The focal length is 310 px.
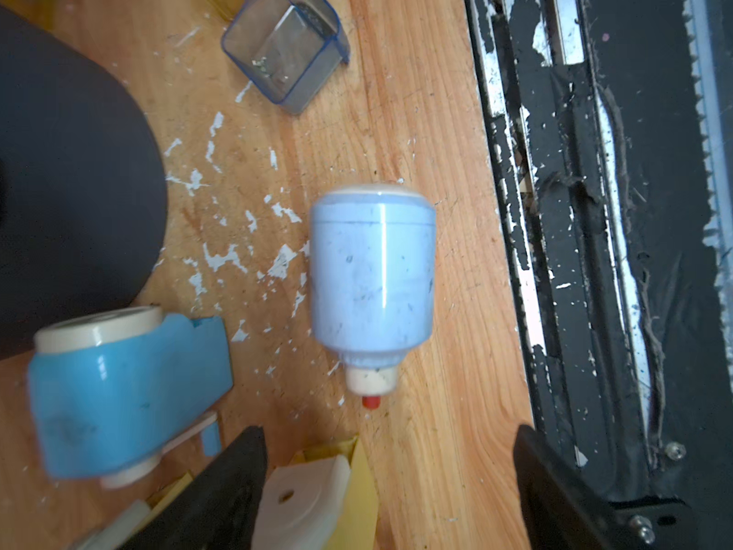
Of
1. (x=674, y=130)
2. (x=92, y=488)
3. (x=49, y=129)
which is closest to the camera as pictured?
(x=49, y=129)

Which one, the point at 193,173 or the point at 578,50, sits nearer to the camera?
the point at 578,50

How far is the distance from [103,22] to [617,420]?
417 millimetres

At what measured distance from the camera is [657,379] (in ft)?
0.596

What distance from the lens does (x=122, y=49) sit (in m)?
0.214

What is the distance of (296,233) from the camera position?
0.685 feet

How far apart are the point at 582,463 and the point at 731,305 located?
12.8 centimetres

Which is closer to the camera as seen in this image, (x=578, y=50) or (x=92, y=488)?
(x=578, y=50)

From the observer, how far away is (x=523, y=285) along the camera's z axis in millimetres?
192

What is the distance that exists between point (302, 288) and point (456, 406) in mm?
126

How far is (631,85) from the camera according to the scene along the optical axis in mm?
168

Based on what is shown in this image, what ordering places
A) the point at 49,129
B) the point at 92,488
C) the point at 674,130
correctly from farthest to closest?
the point at 92,488 > the point at 674,130 > the point at 49,129

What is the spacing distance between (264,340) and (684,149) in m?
0.286

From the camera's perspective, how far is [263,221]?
21.1cm

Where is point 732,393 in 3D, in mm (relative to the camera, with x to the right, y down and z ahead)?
(225, 68, 176)

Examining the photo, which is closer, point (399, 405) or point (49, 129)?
point (49, 129)

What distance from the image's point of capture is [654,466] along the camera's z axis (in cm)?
18.7

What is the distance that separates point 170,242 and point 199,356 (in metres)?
0.082

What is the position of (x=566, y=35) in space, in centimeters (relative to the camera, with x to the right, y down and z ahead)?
(11.9, -13.4, 17.3)

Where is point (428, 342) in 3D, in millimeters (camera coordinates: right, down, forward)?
(42, 41, 203)

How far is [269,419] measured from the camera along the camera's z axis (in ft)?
0.738

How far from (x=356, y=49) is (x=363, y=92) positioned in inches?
0.99

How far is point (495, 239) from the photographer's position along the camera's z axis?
18.9 centimetres
